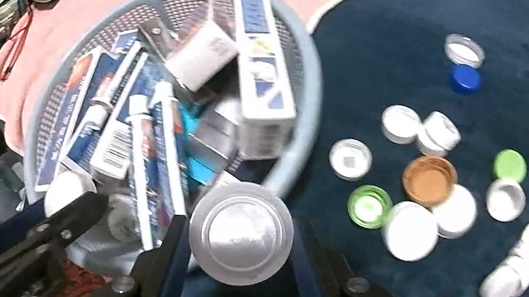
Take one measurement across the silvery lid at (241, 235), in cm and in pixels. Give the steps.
Physical size ≈ 4.1 cm
Edges: (230, 185), (252, 284)
Apparent size = sqrt((252 - 230)^2 + (284 - 185)^2) = 101 px
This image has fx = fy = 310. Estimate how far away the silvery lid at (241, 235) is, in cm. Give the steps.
Depth = focal length * physical size / apparent size = 310 * 4.1 / 101 = 12.6 cm
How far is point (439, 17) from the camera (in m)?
0.248
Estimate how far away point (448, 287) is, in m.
0.164
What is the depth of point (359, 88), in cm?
24.3
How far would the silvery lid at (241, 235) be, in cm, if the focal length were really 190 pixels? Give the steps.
Depth = focal length * physical size / apparent size = 190 * 4.1 / 101 = 7.7 cm
